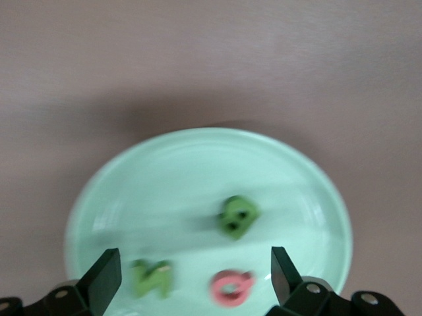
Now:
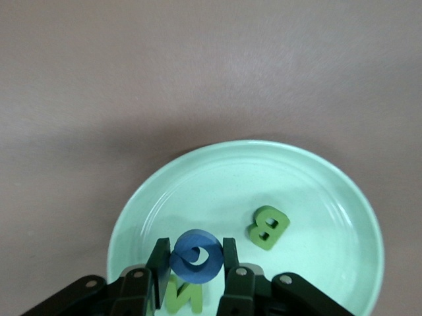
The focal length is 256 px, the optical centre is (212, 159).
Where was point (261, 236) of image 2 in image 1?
[229, 226]
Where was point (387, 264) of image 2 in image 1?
[355, 258]
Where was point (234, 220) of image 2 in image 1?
[203, 209]
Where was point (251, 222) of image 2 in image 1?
[220, 212]
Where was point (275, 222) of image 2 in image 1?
[244, 213]
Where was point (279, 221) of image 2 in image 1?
[249, 212]
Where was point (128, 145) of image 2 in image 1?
[93, 125]
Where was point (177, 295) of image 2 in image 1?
[144, 279]
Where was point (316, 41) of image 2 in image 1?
[300, 22]
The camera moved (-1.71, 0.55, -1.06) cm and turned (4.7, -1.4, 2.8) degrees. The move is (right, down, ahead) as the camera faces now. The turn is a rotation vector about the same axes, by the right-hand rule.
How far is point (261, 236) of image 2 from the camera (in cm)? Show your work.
Match in image 1: (229, 226)
Lens distortion: small
Corrected for the turn = (229, 226) rotated by (-4.7, 1.4, -2.8) degrees = (240, 248)
Parallax in x = 240 − 261 = -21 px
Pixels from centre = 240 − 212 = 28 px
Depth = (focal length × move right − pixels from centre × move ahead) / parallax = (256 × (-1.71) − 28 × (-1.06)) / (-21) = (-437.76 − (-29.68)) / (-21) = -408.08 / (-21) = 19.4 cm
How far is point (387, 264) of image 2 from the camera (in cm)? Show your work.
Match in image 1: (355, 258)
Lens distortion: small
Corrected for the turn = (355, 258) rotated by (-4.7, 1.4, -2.8) degrees = (374, 277)
Parallax in x = 374 − 387 = -13 px
Pixels from centre = 374 − 212 = 162 px
Depth = (focal length × move right − pixels from centre × move ahead) / parallax = (256 × (-1.71) − 162 × (-1.06)) / (-13) = (-437.76 − (-171.72)) / (-13) = -266.04 / (-13) = 20.5 cm
